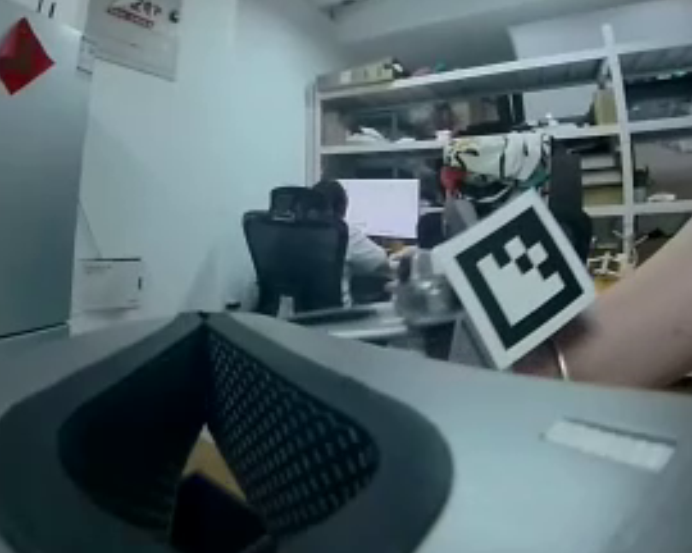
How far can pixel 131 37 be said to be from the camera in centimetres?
116.4

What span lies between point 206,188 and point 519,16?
292.7 cm

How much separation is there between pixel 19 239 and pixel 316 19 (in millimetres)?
3059

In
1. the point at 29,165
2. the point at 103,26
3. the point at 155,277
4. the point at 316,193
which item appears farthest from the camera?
the point at 316,193

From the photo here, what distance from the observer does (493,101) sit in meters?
2.748

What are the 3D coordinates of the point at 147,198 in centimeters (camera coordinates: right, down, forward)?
(-79.5, -28.5, 142.1)

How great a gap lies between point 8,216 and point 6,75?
0.347 metres

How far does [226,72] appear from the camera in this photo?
5.563ft

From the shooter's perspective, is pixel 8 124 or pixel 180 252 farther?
pixel 180 252

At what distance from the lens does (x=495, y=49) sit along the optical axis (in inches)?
130.00

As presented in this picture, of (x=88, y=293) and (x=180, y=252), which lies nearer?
(x=88, y=293)

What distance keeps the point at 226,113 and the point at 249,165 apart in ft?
1.798

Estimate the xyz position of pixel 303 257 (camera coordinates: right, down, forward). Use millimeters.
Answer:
(-181, -80, 1749)

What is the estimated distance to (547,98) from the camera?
3335 millimetres

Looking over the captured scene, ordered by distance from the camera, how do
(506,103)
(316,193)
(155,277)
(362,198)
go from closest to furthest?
(155,277)
(316,193)
(362,198)
(506,103)

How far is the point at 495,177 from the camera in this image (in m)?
1.067

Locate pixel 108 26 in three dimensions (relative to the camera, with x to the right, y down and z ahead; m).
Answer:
(-0.871, -0.924, 1.060)

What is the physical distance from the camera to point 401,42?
3.225 meters

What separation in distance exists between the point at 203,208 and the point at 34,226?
100.8cm

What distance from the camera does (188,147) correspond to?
1.563 m

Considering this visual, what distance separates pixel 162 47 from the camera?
131.5 centimetres

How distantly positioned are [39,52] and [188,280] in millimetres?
1235

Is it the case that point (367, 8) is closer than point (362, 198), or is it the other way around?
point (362, 198)
